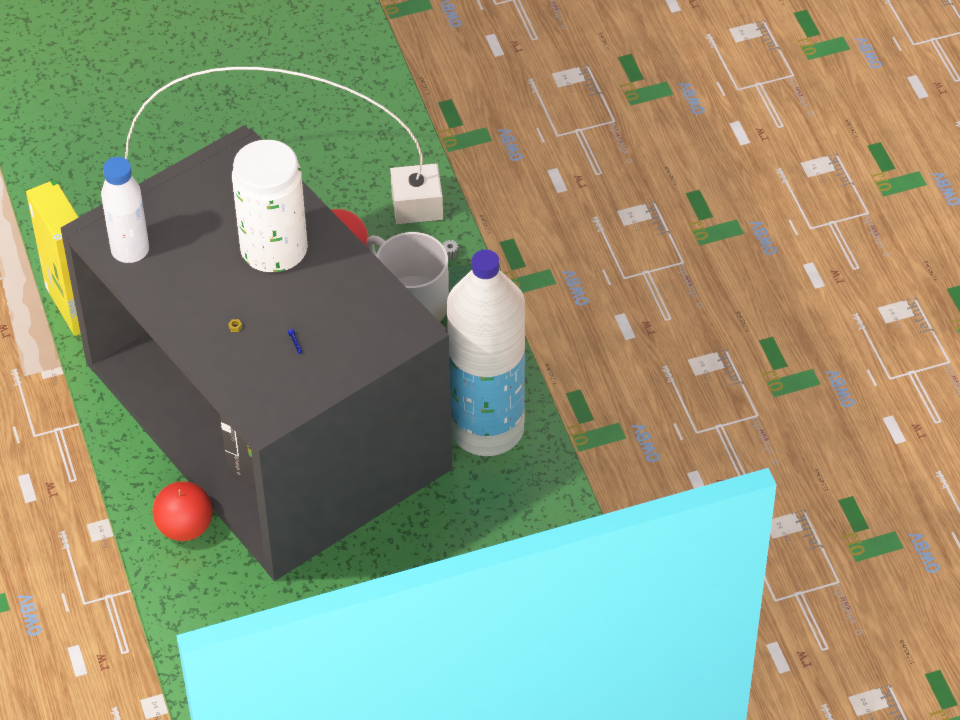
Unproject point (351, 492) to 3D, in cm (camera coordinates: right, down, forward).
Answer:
(-14.6, 15.0, 328.0)

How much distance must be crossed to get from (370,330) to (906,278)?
1.68 m

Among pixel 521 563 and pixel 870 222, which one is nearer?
pixel 521 563

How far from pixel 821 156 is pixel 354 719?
2.30 metres

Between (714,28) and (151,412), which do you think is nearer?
(151,412)

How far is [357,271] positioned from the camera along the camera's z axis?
127.82 inches

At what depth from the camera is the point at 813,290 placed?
4652 millimetres

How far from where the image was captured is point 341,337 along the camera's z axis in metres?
3.19

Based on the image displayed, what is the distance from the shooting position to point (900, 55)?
16.285 ft

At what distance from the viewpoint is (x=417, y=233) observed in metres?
3.50

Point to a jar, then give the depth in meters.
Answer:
(269, 206), 3.149 meters

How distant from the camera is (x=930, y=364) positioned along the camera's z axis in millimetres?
4559

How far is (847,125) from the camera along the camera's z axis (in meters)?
4.87

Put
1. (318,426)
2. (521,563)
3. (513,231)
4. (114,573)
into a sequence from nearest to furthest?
1. (521,563)
2. (318,426)
3. (114,573)
4. (513,231)

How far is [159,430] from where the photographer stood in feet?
11.19

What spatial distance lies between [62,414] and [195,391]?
1.11 m

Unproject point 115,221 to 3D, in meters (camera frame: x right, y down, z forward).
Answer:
(-0.404, -0.153, 3.201)

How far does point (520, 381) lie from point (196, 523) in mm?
405
